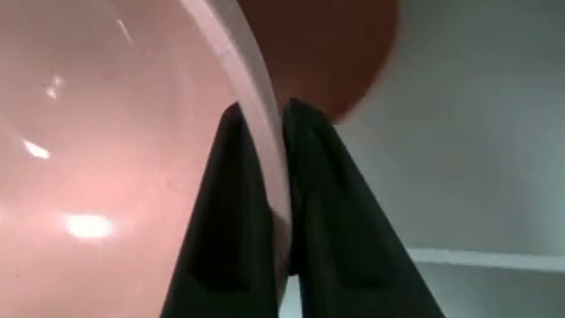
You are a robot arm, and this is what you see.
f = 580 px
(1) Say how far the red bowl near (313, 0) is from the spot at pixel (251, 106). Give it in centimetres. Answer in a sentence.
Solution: It comes to 23 centimetres.
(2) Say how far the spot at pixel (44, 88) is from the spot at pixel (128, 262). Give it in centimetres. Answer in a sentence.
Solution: It comes to 5 centimetres.
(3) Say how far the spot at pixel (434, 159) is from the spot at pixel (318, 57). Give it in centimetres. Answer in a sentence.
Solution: It comes to 8 centimetres.
